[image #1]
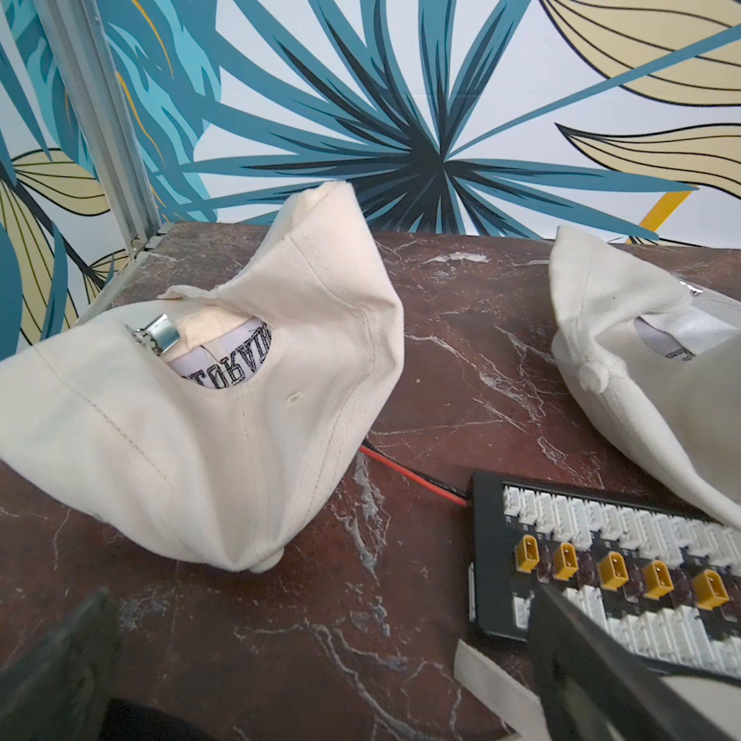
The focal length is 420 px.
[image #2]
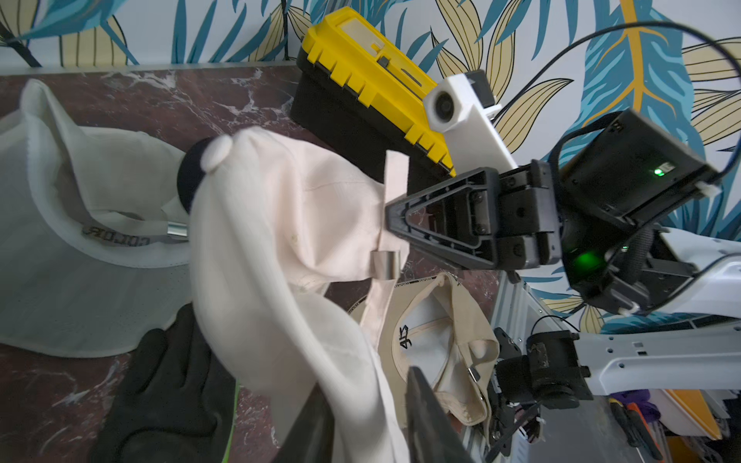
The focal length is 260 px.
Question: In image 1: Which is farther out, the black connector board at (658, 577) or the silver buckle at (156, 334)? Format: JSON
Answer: {"answer": "silver buckle"}

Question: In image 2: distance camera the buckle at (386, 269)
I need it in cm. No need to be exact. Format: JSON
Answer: {"answer_cm": 15}

